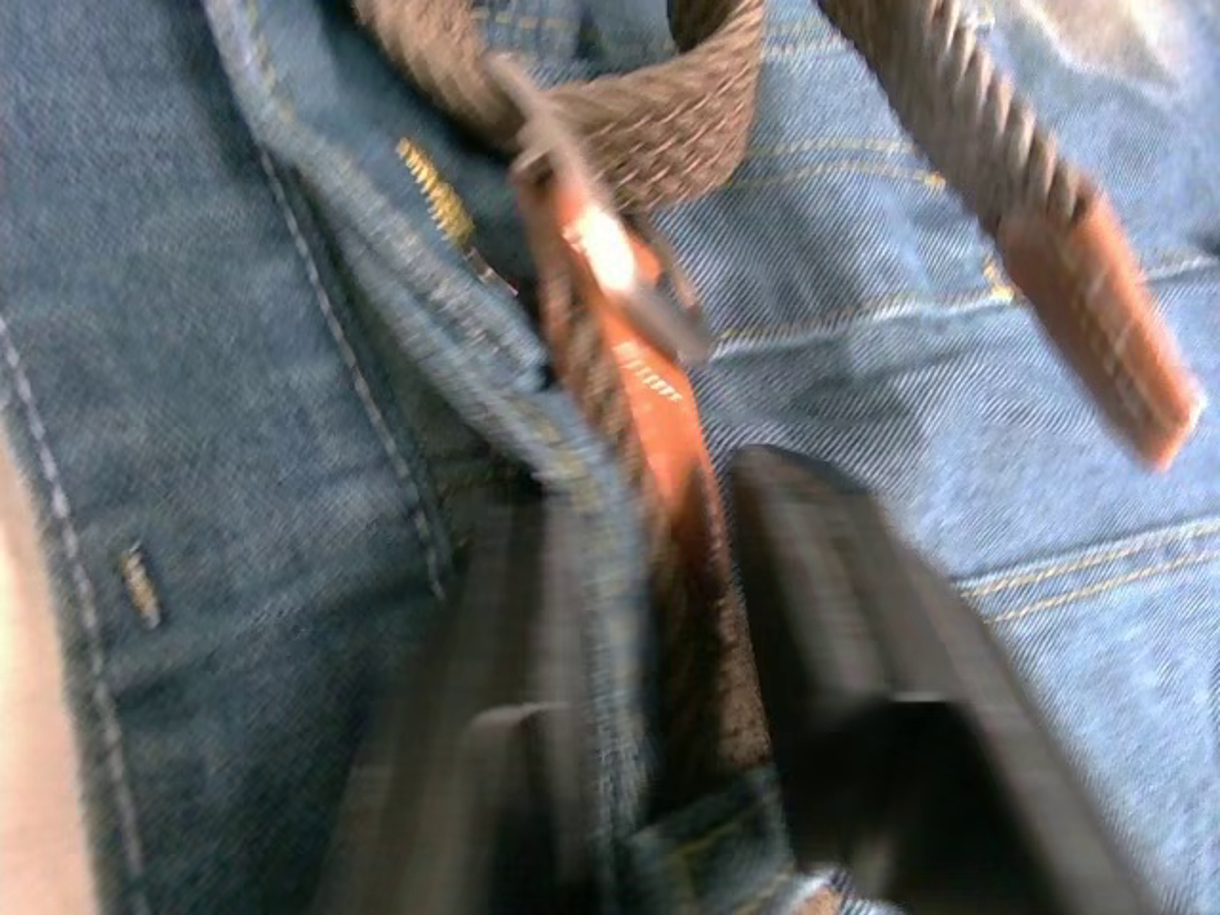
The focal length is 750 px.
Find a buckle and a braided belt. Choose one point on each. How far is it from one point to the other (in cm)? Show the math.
Buckle: at (612, 252), depth: about 8.8 cm
Braided belt: at (650, 138), depth: about 10.8 cm
Difference in the image plane: about 2.2 cm
Depth difference = 10.8 - 8.8 = 2.0 cm
Straight-line distance = sqrt(difference in the image plane^2 + depth difference^2) = sqrt(2.2^2 + 2.0^2) = 3.0 cm
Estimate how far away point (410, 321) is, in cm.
9.3
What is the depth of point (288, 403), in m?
0.09
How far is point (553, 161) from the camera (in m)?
0.09
